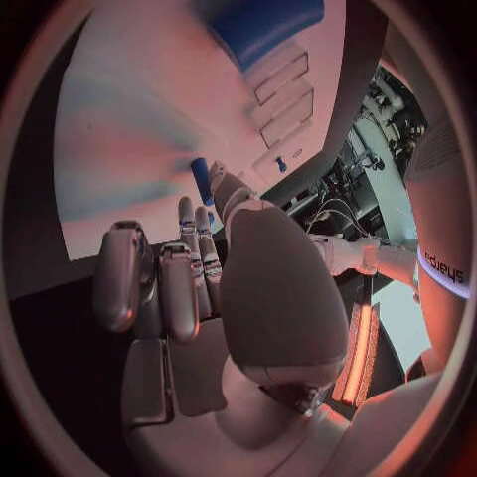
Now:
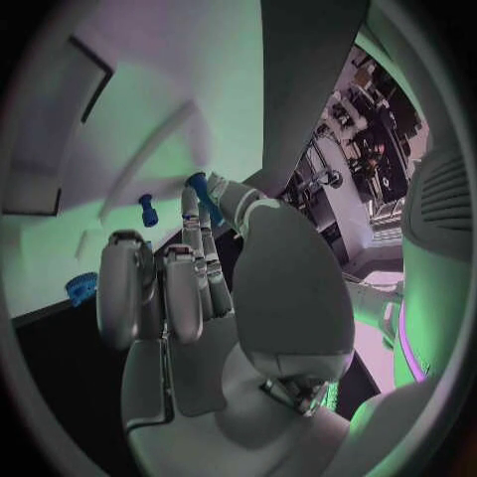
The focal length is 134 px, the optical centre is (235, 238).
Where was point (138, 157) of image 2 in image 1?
[288, 137]
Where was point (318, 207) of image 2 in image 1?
[360, 190]
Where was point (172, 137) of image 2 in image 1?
[301, 132]
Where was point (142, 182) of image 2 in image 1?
[283, 149]
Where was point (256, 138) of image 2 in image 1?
[324, 132]
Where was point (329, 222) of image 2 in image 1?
[371, 205]
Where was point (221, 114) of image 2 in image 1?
[315, 123]
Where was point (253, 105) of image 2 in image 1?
[326, 118]
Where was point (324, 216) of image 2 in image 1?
[366, 200]
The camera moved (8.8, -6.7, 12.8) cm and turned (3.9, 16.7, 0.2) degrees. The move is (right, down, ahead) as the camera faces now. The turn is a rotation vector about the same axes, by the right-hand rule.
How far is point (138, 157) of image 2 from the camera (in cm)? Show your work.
Same point in image 1: (288, 137)
Lens distortion: too large to triangulate
Depth ≈ 6.8 cm
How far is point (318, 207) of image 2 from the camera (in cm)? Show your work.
Same point in image 1: (360, 190)
Lens distortion: too large to triangulate
Depth ≈ 131.2 cm
